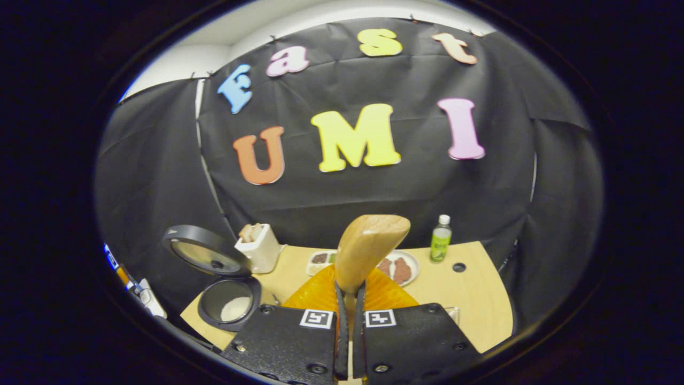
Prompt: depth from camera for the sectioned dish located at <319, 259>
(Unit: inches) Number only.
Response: 26.2

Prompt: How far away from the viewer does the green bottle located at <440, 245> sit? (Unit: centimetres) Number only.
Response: 50.8

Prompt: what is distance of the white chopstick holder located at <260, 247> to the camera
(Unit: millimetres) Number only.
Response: 562

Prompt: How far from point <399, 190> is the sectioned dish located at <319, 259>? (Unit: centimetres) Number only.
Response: 48.9

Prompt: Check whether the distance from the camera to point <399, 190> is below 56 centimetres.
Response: No.

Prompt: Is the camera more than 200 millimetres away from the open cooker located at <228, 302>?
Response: Yes.

